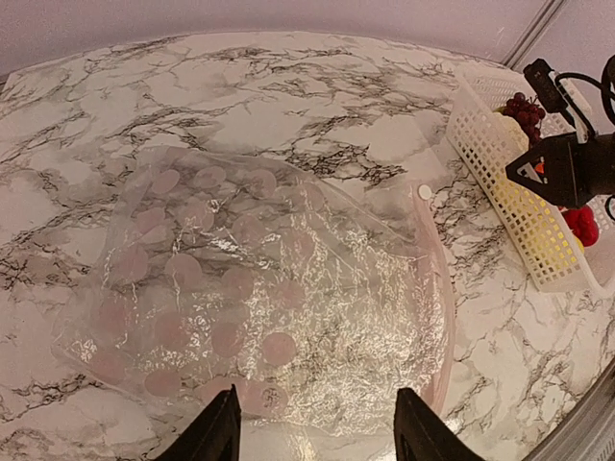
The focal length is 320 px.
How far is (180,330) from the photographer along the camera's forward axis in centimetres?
24.8

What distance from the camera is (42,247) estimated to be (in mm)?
241

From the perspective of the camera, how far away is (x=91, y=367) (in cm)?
21.3

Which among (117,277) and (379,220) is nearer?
(117,277)

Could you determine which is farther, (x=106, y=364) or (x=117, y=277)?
(x=117, y=277)

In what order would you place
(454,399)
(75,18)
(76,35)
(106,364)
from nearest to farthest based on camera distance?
(106,364)
(454,399)
(75,18)
(76,35)

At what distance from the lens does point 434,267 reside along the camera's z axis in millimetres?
337

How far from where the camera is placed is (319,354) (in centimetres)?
26.8

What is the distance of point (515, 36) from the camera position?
24.58 inches

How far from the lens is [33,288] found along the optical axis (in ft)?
0.730

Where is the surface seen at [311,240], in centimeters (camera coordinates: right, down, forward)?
(-0.2, 0.4, 31.5)

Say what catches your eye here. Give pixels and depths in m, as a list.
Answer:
- small white slider (426, 192): 0.379 m
- zip-top bag (259, 288): 0.282 m
- zipper (442, 317): 0.312 m

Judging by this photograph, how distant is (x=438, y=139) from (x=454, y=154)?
0.031 meters

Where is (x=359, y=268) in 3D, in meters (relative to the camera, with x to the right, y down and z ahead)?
(0.045, 0.031, 0.314)

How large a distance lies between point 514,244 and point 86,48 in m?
0.716

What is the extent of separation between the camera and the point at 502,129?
32.3cm

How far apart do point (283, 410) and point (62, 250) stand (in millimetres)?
251

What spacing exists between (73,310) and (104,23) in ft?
1.435
